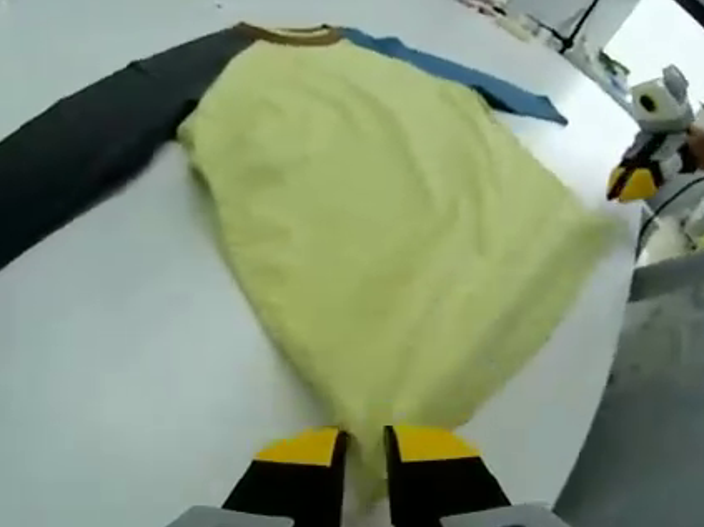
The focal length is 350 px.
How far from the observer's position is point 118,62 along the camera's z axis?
0.751 feet

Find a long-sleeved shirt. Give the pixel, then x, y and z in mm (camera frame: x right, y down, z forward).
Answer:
(383,233), at (18, -17, 204)

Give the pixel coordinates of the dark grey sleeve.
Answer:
[17,200]

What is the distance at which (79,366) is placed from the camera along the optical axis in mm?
113

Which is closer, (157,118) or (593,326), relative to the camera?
(157,118)

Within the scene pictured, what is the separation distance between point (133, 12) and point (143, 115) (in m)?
0.277

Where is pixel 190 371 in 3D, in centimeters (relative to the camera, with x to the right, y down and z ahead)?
(-6.8, 4.5, 13.2)

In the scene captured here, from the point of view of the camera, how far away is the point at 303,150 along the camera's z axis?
222 millimetres

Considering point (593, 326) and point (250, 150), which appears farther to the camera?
point (593, 326)

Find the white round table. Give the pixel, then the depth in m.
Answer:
(84, 366), 0.114 m

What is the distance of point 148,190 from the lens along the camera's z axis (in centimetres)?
17.2

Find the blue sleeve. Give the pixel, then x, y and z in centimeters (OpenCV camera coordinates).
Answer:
(475,75), at (18.4, -28.9, 46.3)

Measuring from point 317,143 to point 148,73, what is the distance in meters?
0.162

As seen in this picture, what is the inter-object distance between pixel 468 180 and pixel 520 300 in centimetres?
10.9

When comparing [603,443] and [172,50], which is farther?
[172,50]

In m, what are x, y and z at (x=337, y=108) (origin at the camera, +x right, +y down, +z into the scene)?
(-0.013, -0.124, 0.264)

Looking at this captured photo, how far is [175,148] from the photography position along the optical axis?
0.636 feet

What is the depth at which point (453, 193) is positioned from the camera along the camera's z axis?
0.251 m

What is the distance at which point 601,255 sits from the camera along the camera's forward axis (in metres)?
0.298

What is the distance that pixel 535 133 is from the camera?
0.419 metres

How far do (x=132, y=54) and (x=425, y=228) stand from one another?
310 mm
